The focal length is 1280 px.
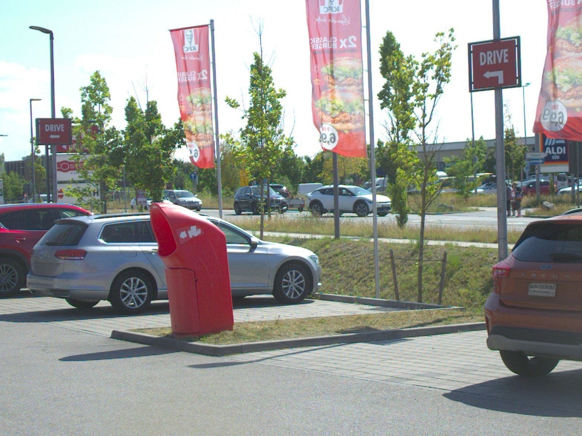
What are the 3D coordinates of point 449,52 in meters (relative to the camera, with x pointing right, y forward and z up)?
(3.09, 25.02, 3.20)

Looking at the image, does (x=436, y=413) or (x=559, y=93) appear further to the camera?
(x=559, y=93)

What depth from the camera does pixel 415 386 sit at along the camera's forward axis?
36.1 feet

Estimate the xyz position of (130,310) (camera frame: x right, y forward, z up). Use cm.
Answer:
(-231, 1839, -133)

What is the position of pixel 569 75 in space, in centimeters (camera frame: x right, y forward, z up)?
(504, 2329, 256)

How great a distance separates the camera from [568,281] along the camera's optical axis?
33.1 feet

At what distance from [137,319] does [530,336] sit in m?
8.64

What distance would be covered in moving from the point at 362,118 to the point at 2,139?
4279 centimetres

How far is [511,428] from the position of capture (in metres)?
8.91

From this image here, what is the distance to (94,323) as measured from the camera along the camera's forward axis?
56.9 ft

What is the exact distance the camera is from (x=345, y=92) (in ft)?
95.6

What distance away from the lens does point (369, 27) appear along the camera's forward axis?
28.9 meters

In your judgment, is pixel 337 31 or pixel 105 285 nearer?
pixel 105 285

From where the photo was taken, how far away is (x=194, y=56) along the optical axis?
36047mm

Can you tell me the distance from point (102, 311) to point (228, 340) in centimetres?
573

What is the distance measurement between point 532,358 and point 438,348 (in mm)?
3073

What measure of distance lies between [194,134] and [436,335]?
23.9m

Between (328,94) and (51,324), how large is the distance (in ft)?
43.9

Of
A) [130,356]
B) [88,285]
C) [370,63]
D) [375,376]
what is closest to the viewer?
[375,376]

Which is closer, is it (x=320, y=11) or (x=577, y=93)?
(x=577, y=93)

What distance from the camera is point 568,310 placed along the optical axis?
33.2ft

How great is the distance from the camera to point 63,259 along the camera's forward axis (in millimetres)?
18307

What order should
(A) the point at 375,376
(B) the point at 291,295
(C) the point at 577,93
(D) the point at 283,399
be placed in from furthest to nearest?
(C) the point at 577,93 → (B) the point at 291,295 → (A) the point at 375,376 → (D) the point at 283,399
